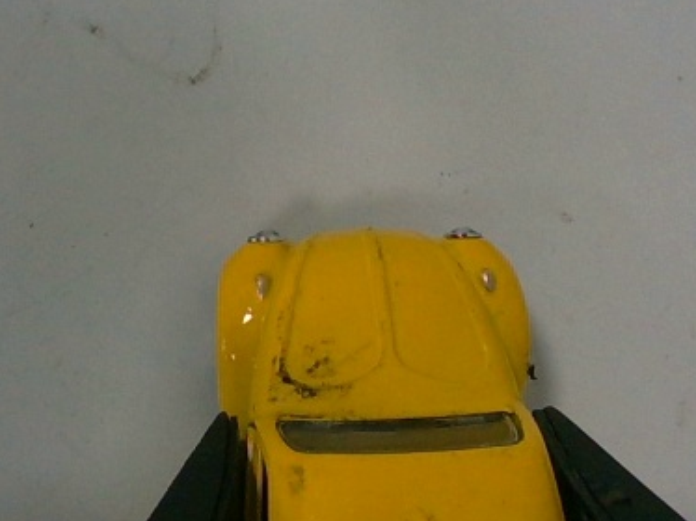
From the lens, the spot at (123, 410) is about 112 millimetres away.
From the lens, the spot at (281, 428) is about 86 millimetres away.
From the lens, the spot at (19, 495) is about 105 millimetres away.
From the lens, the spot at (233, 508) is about 79 millimetres away.
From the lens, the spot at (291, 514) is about 80 millimetres away.
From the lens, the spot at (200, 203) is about 129 millimetres away.
